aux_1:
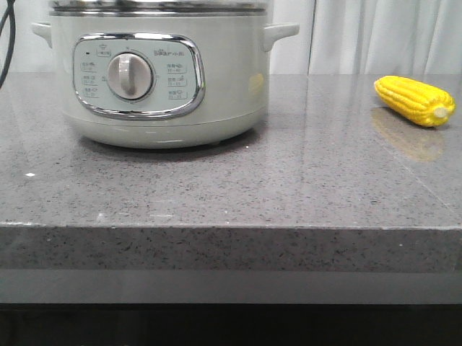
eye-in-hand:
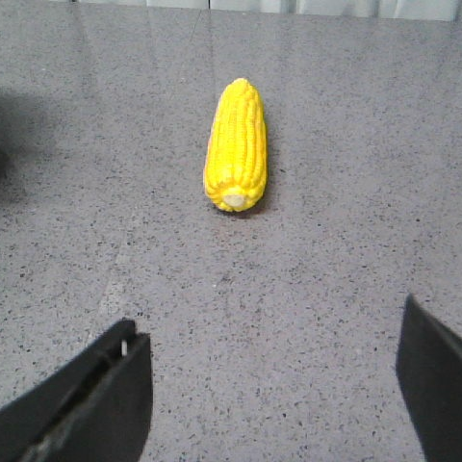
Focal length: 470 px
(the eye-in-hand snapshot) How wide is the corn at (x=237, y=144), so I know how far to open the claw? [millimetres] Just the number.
51
